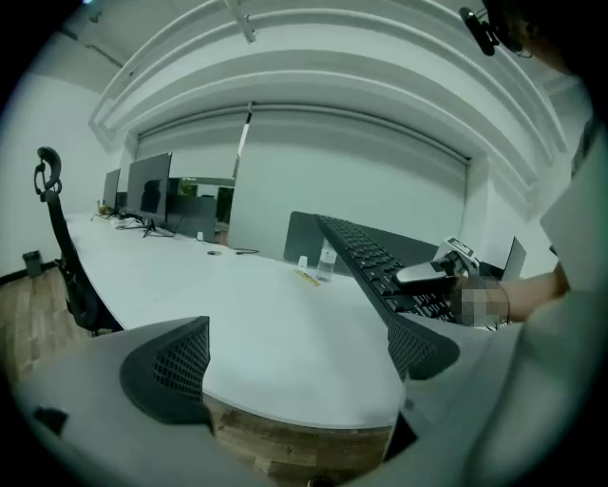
### From where this photo was taken, how far away is the surface at <339, 116>? No need to be exact. Reply in plain English.
Roughly 77 centimeters from the viewpoint.

### From where this photo was taken, how far away is the surface at <217, 140>? No need to be exact. Reply in plain English.
Roughly 90 centimeters from the viewpoint.

### From where this photo was taken, how far away is the surface at <190, 209>? No need to be exact. Reply in plain English.
Roughly 69 centimeters from the viewpoint.

### From where this photo was taken, how far away is the surface at <199, 262>? No need to be exact. Reply in plain English.
Roughly 49 centimeters from the viewpoint.

### From where this photo was taken, how far away is the surface at <179, 263>? No need to be exact. Reply in plain English.
Roughly 43 centimeters from the viewpoint.

### From where this photo was taken, how far away is the surface at <382, 165>? No need to be exact. Reply in plain English.
Roughly 80 centimeters from the viewpoint.

